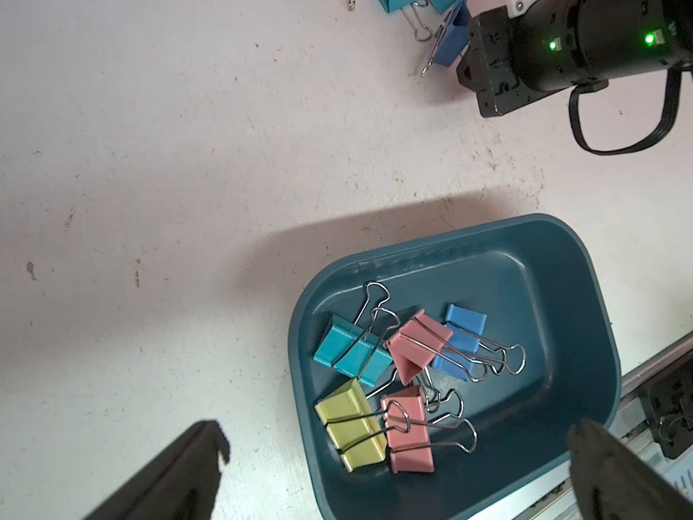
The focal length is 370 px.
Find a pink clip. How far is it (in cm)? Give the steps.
Location: (415, 460)
Endpoints: (400, 391), (413, 471)
Size in the image = √((413 − 400)² + (471 − 391)²) = 81 px
Real size ≈ 5.7 cm
Distance from the camera = focal length × real size ÷ size in the image = 370 × 5.7 ÷ 81 = 26.0 cm
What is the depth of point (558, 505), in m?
0.323
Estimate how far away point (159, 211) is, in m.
0.258
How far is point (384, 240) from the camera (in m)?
0.313
